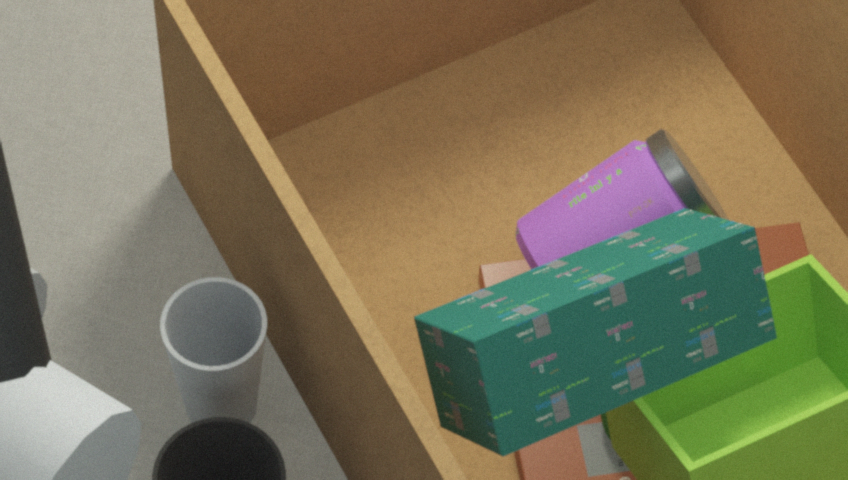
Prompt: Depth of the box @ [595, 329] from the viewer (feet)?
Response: 4.7ft

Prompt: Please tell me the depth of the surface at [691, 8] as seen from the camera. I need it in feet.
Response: 6.0ft

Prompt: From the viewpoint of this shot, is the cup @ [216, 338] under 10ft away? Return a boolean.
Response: true

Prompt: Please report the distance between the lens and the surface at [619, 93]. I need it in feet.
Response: 5.9ft

